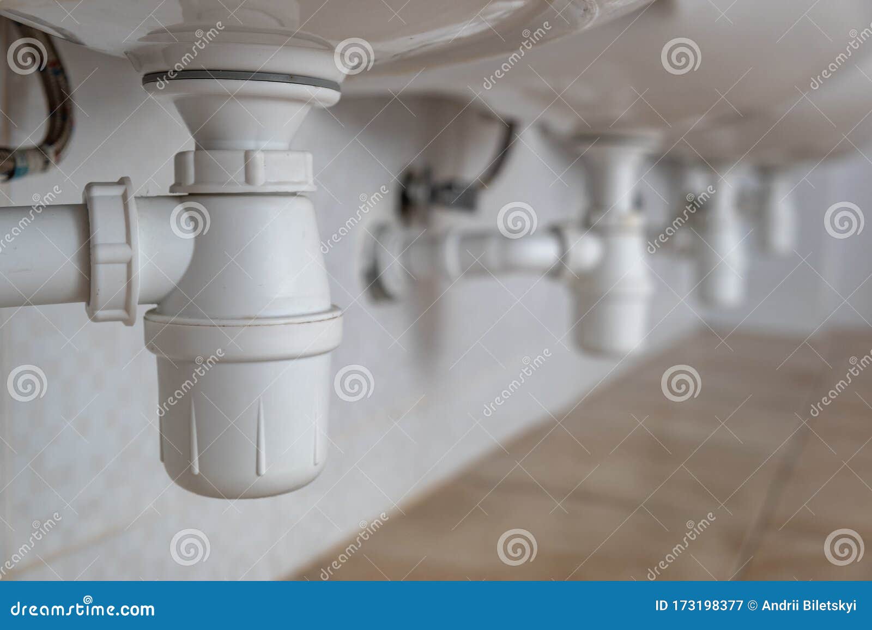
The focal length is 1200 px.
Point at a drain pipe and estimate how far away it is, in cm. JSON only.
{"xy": [549, 251], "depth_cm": 92.7}
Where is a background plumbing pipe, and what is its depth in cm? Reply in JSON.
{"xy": [478, 255], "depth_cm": 92.0}
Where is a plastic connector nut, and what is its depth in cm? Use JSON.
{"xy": [113, 250], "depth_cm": 56.4}
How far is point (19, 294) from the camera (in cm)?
56.2
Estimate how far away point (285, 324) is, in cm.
57.6
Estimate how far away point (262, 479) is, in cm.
58.5
